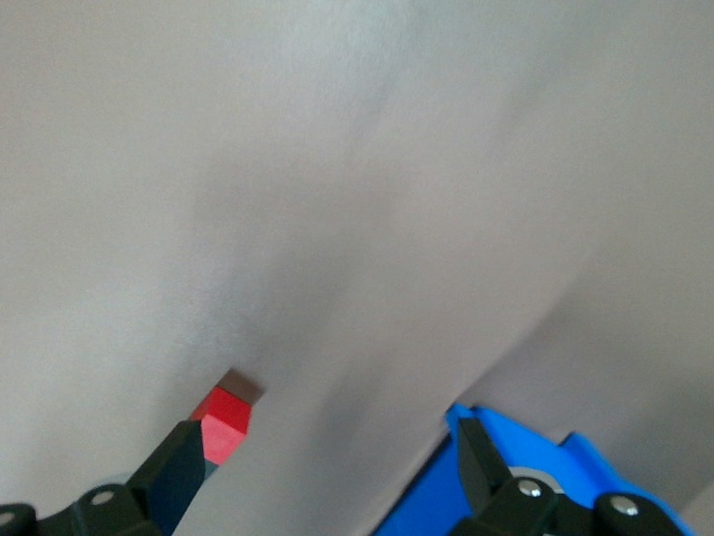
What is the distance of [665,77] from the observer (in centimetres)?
29.7

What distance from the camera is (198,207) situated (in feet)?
0.990

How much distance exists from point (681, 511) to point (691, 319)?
22.0 centimetres

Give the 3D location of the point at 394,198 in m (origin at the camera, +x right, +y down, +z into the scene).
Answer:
(0.025, -0.051, 0.310)

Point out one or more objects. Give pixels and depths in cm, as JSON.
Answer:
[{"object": "red cube", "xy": [223, 422], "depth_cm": 32.1}]

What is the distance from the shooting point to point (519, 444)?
34.1cm

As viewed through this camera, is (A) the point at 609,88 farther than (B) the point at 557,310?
No

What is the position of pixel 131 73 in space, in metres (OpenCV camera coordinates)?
(-0.145, -0.125, 0.272)

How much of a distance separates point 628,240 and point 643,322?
0.076m

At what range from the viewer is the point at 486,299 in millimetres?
342

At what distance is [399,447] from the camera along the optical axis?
382mm

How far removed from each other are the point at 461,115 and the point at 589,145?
98mm

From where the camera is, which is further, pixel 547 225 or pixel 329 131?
pixel 547 225

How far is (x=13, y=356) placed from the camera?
12.83 inches

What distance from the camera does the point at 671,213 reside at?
0.330m

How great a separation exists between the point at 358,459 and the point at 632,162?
326 mm

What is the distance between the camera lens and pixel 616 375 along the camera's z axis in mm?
375

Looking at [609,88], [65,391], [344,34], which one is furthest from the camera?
[65,391]
